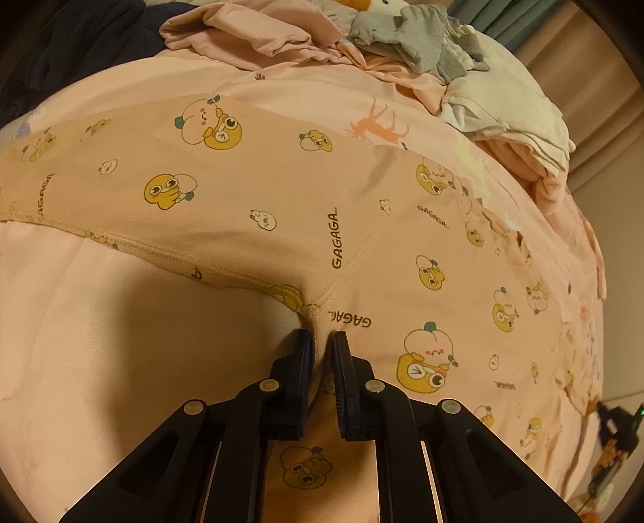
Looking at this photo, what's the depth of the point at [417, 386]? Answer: 4.5 inches
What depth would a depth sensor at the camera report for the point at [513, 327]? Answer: 6.7 inches
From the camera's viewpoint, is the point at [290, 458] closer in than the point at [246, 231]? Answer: Yes
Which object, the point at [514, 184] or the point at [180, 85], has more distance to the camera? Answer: The point at [514, 184]
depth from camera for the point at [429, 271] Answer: 6.1 inches
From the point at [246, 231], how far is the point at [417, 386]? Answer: 4.6 inches
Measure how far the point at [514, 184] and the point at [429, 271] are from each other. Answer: 11.8 inches
